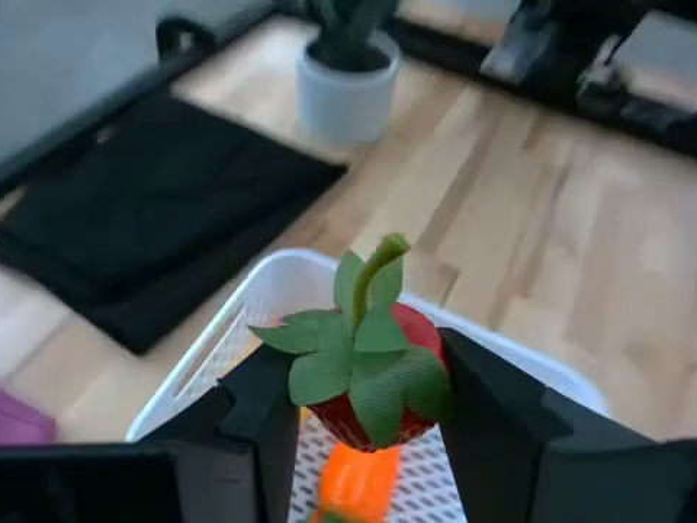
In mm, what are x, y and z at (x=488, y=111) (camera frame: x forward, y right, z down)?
(564, 164, -177)

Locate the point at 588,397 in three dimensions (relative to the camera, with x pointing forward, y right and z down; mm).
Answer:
(247, 123, 70)

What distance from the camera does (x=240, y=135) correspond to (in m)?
0.460

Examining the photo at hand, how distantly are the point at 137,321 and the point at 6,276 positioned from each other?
0.405 feet

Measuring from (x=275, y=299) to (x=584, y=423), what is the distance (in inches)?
9.10

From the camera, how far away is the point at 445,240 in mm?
423

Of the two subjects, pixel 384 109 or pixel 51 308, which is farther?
pixel 384 109

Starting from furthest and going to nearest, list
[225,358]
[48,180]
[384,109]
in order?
[384,109], [48,180], [225,358]

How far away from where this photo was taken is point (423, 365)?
0.287 ft

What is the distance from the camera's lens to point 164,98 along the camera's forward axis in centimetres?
48.6

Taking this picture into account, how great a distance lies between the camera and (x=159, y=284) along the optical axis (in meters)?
0.340

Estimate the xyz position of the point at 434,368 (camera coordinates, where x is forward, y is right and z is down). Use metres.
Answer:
(0.088, 0.016, 0.020)

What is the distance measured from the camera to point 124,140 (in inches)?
17.13

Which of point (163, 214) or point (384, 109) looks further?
point (384, 109)

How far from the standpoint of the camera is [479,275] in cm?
40.3

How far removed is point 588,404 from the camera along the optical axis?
24.5 cm

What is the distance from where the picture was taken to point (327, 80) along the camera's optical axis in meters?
0.438

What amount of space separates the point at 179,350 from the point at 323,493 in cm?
13.8

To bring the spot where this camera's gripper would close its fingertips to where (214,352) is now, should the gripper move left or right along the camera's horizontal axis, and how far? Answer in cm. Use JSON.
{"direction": "left", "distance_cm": 7.5}

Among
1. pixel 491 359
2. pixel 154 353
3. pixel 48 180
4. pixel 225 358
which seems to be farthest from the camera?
pixel 48 180

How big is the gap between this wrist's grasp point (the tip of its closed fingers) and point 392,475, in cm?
19.6

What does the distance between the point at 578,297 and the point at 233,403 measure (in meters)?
0.395

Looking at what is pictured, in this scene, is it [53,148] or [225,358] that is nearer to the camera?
[225,358]

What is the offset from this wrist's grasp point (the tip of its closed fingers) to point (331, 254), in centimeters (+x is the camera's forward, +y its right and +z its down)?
(28.5, -1.8, -2.6)

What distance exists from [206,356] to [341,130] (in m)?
0.297

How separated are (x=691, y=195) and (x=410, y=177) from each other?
0.303m

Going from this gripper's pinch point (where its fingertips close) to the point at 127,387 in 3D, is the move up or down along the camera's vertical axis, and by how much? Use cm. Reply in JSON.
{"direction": "down", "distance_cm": 6.3}
